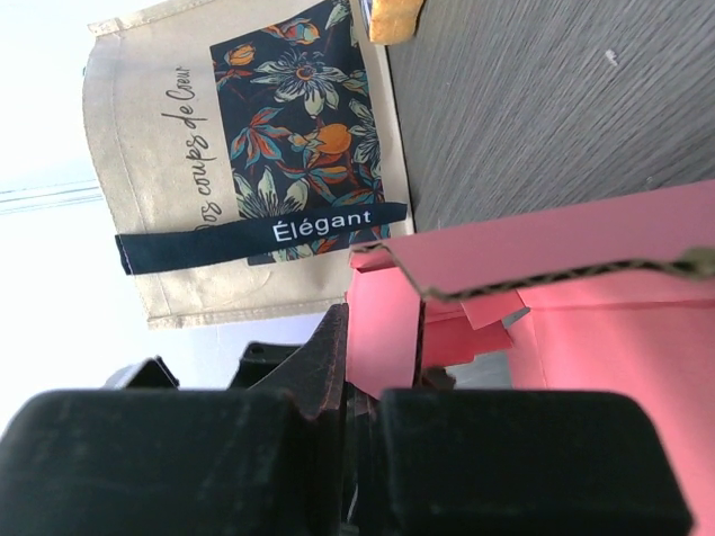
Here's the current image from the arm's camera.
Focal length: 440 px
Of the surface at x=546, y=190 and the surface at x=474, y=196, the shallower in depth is the surface at x=546, y=190.
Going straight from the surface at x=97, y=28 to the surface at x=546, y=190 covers 436 mm.
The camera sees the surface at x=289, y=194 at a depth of 382 mm.
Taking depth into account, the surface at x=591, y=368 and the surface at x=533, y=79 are 113 mm apart.
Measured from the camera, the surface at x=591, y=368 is 157 mm away.
